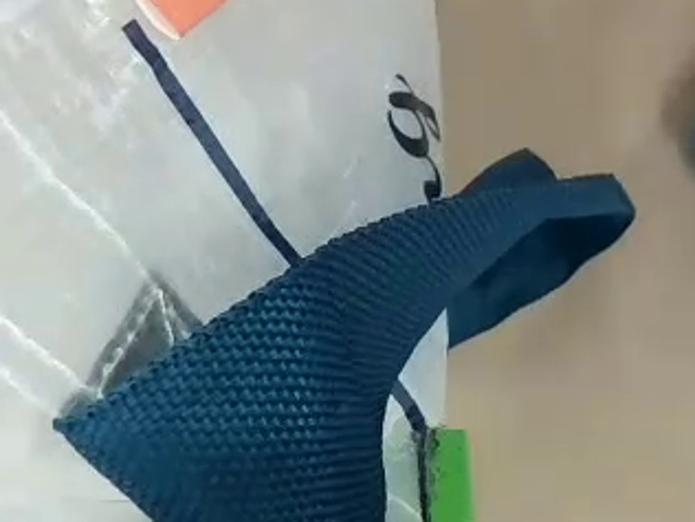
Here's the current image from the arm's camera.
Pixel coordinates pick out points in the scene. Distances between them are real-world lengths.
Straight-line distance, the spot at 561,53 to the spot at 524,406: 18.6 cm.
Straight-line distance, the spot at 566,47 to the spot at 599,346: 15.4 cm.
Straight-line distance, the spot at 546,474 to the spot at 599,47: 23.6 cm.
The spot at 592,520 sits 44.3 cm from the camera.
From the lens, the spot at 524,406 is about 41.7 cm away.
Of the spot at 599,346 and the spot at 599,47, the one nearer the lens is the spot at 599,47.
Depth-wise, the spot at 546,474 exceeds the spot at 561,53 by 8.7 cm.
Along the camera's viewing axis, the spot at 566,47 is 34.4 cm out.
